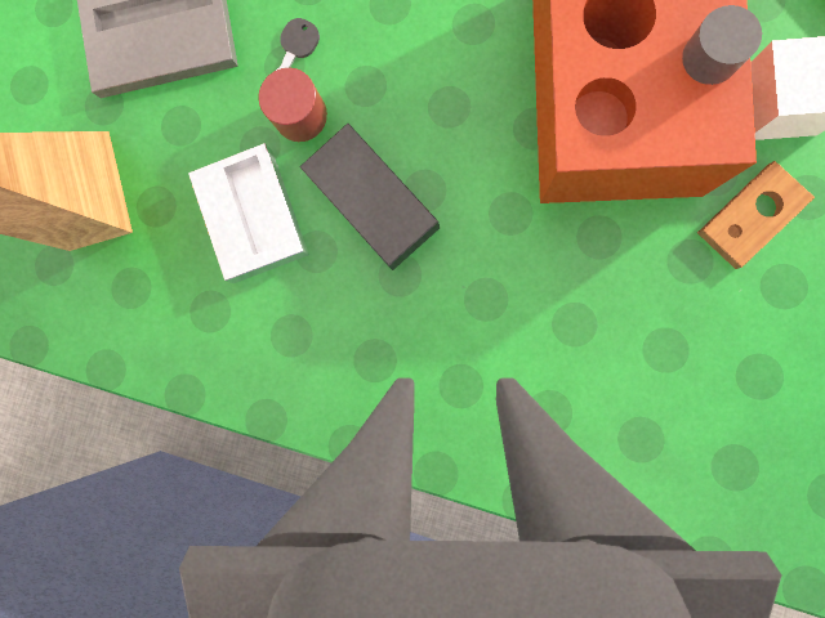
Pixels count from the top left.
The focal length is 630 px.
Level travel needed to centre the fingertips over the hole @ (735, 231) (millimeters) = 187 millimetres
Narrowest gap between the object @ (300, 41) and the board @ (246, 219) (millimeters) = 44 millimetres
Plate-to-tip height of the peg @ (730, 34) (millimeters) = 24 millimetres
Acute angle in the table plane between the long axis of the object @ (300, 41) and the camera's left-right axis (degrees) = 61°
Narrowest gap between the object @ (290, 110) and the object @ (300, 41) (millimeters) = 8 millimetres
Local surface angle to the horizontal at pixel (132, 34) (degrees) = 0°
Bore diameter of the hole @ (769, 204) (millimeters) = 16 millimetres
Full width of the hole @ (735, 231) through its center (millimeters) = 8 millimetres
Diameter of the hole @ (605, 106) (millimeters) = 31 millimetres
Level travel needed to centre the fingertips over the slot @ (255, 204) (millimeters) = 166 millimetres
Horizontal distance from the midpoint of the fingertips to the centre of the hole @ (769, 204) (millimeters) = 213 millimetres
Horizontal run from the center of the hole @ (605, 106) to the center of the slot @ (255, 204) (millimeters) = 210 millimetres
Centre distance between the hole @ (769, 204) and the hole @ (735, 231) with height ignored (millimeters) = 26 millimetres
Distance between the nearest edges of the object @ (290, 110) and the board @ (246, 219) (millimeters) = 12 millimetres
